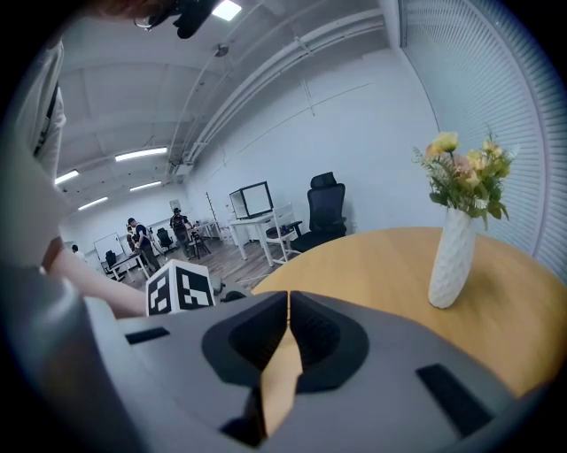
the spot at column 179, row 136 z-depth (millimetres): 2747
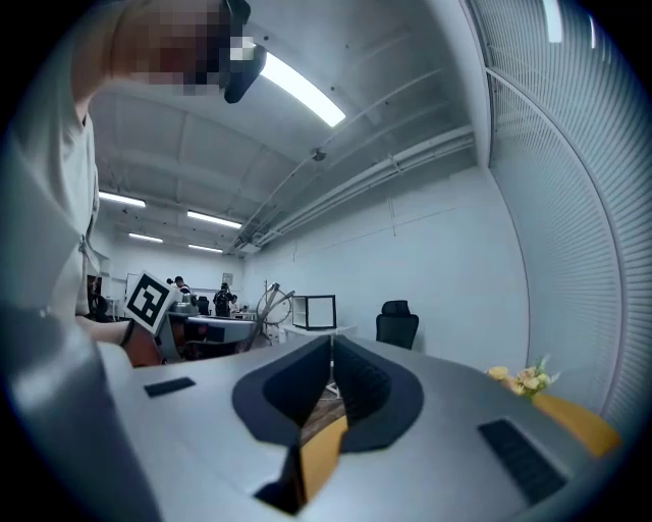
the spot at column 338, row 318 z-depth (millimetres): 2495
